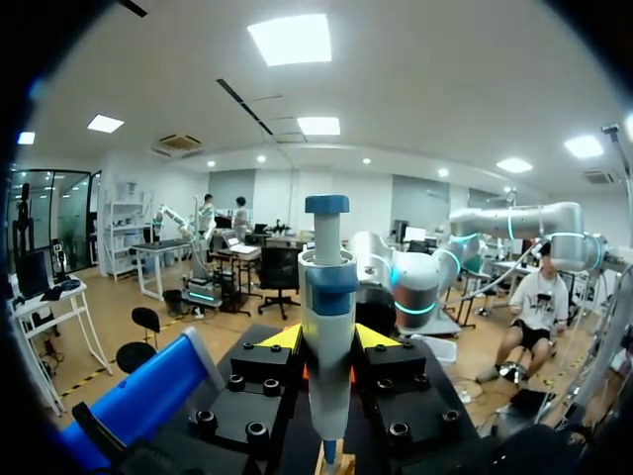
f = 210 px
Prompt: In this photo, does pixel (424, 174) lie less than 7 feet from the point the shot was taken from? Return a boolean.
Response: False

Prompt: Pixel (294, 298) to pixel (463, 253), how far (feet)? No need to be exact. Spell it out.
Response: Nine feet

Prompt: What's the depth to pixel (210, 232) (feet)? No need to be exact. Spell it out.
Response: Nine feet

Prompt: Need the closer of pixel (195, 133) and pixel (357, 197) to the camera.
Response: Pixel (195, 133)

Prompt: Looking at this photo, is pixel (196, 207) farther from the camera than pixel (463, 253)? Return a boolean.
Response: True

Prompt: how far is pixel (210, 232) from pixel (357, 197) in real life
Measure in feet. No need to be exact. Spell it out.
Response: Twelve feet

